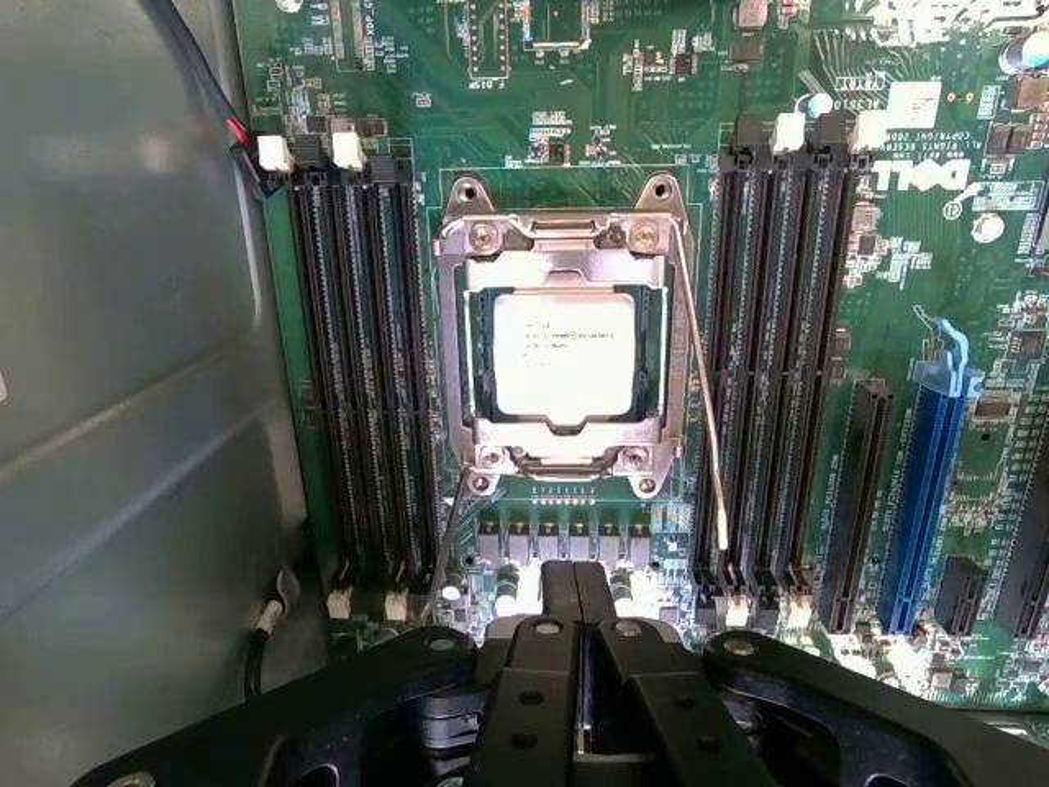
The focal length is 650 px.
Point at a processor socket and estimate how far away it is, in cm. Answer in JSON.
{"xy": [563, 307], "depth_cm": 19.3}
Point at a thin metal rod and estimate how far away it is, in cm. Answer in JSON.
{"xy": [685, 279], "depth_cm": 18.3}
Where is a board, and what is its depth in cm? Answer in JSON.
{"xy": [559, 99], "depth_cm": 18.0}
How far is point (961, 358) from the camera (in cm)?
18.1
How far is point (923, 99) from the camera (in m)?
0.174
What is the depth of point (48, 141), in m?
0.118
